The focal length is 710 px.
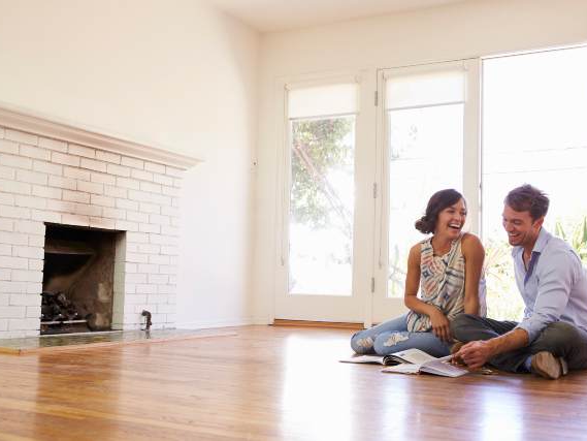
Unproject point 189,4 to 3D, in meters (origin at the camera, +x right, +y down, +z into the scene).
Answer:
(-0.84, -1.73, 5.76)

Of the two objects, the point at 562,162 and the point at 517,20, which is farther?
the point at 562,162

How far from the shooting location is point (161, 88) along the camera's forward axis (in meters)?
5.43

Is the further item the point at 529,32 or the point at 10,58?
the point at 529,32

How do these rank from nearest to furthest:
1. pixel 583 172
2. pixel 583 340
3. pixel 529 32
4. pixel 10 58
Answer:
pixel 583 340 < pixel 10 58 < pixel 529 32 < pixel 583 172

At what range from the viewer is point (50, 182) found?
173 inches

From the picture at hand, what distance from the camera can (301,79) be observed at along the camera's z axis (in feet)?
21.2

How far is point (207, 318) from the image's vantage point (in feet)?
19.4

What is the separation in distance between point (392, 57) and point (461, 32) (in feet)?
2.03

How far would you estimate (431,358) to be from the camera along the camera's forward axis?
303 cm

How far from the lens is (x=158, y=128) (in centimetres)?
539

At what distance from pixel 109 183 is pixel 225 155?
154 cm

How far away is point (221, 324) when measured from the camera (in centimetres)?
606

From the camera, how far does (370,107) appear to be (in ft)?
20.1

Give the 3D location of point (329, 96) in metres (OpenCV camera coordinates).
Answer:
(0.32, -1.10, 6.33)

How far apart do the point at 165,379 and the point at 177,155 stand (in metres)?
2.85

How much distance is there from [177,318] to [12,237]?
1.73 m

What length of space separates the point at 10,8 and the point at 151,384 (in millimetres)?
2769

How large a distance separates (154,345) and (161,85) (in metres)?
2.16

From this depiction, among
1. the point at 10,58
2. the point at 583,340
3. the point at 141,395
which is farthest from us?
the point at 10,58

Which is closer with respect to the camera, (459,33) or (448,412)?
(448,412)

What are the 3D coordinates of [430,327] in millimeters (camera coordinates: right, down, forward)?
(643, 503, 3306)

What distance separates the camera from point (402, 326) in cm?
361
